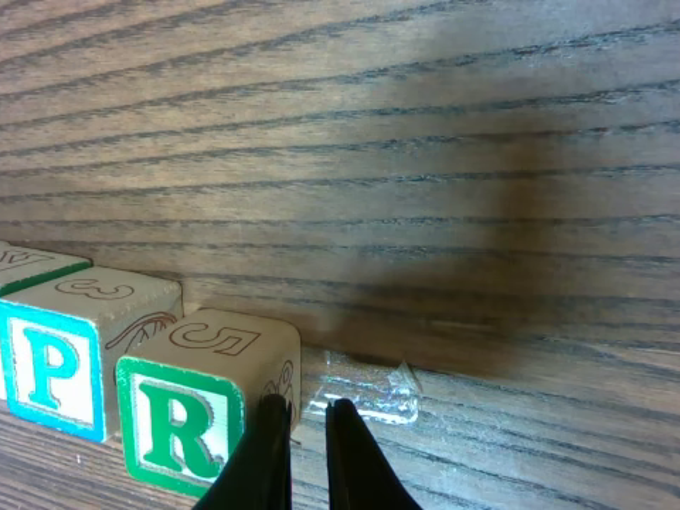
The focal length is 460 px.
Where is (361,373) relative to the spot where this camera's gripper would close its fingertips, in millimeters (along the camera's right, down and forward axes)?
(9, -6, 17)

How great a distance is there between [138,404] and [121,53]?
8.3 centimetres

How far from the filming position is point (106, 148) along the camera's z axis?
0.387 feet

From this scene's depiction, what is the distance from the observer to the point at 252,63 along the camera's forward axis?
102 millimetres

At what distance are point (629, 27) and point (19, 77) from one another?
0.144 metres

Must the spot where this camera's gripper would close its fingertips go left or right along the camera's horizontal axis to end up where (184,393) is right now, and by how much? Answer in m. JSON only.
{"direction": "left", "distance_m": 0.026}

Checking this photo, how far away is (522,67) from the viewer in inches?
3.44

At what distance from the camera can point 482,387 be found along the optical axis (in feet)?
0.342

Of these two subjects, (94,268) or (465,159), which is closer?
(465,159)

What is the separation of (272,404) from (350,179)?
0.163 ft

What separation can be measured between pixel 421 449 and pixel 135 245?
0.298 ft

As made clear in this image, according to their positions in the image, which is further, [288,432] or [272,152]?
[272,152]

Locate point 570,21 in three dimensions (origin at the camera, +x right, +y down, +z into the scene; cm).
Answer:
(4.2, -4.2, 8.4)

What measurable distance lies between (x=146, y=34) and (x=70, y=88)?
0.091 ft

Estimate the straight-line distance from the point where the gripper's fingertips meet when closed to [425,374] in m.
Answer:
0.027

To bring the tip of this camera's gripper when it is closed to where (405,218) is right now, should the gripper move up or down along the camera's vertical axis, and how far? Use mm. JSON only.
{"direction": "up", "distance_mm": 42}

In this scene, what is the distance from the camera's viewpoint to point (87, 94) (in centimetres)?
11.6

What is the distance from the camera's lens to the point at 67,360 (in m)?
0.097

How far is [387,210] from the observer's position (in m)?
0.101

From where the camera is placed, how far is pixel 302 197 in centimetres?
10.6

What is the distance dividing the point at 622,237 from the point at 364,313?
2.15 inches

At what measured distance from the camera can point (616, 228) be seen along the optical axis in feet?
0.293

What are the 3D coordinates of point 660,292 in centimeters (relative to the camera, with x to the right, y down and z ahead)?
(6.2, 0.7, 9.0)

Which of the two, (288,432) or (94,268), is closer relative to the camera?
(288,432)

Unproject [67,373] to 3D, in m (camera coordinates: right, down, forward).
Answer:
(-0.060, 0.026, 0.098)
